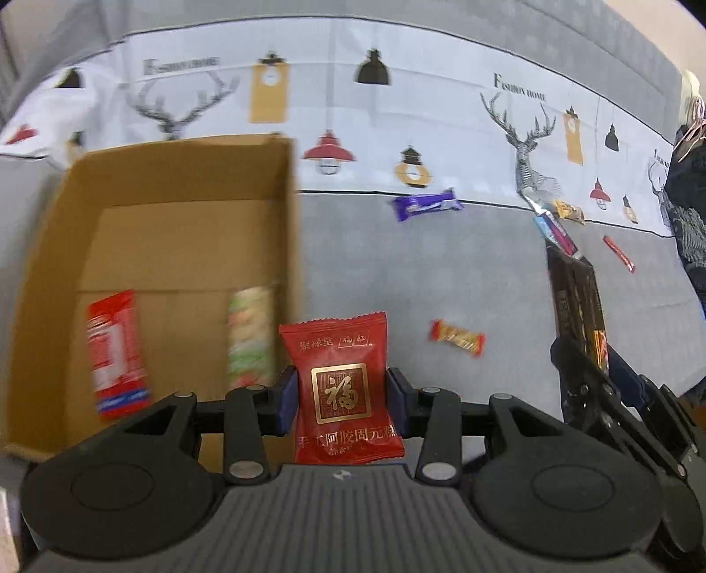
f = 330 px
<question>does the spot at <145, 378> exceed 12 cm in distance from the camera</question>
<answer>Yes.</answer>
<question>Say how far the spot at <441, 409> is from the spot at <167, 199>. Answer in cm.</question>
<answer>Close to 42.5 cm.</answer>
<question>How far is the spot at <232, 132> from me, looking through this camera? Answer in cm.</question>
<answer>I'd say 46.0 cm.</answer>
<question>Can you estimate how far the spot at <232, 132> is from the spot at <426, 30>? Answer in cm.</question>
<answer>They're about 37.3 cm apart.</answer>
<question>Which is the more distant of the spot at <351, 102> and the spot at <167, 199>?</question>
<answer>Looks like the spot at <351, 102>.</answer>
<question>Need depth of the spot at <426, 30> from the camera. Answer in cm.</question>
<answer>The depth is 41.0 cm.</answer>
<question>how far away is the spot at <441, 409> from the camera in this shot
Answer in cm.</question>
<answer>Maybe 8.9 cm.</answer>
